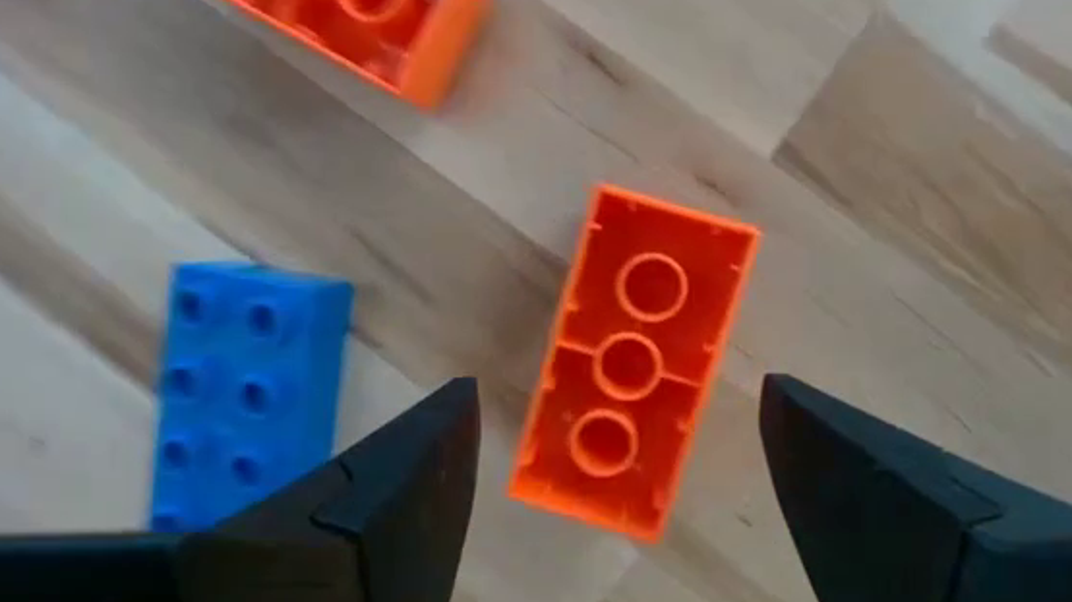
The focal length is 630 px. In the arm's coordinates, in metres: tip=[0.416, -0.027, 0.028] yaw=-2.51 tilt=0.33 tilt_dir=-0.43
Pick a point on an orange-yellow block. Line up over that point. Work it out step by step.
Orange-yellow block: pixel (664, 254)
Spot straight below the gripper: (630, 386)
Error right in the image ~ 0.007 m
Error up in the image ~ 0.026 m
Image right, in the arm's axes = (cos(yaw), sin(yaw)) = (cos(-2.51), sin(-2.51)) = (-0.807, -0.590)
Image up, in the arm's axes = (-sin(yaw), cos(yaw)) = (0.590, -0.807)
Move = error right * image right + error up * image up = 0.007 * (-0.807, -0.590) + 0.026 * (0.590, -0.807) = (0.010, -0.025) m
New position = tip + move = (0.416, -0.027) + (0.010, -0.025) = (0.426, -0.052) m
Distance to move = sqrt(0.010**2 + (-0.025)**2) = 0.027 m
Already lined up (within 0.02 m)? 0.027 >= 0.02, so no
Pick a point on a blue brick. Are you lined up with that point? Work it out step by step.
Blue brick: pixel (248, 388)
Spot straight below the gripper: (630, 386)
Error right in the image ~ -0.080 m
Error up in the image ~ -0.003 m
Image right, in the arm's axes = (cos(yaw), sin(yaw)) = (cos(-2.51), sin(-2.51)) = (-0.807, -0.590)
Image up, in the arm's axes = (-sin(yaw), cos(yaw)) = (0.590, -0.807)
Move = error right * image right + error up * image up = -0.080 * (-0.807, -0.590) + (-0.003) * (0.590, -0.807) = (0.063, 0.050) m
New position = tip + move = (0.416, -0.027) + (0.063, 0.050) = (0.479, 0.023) m
Distance to move = sqrt(0.063**2 + 0.050**2) = 0.080 m
Lined up (within 0.02 m)? 0.080 >= 0.02, so no
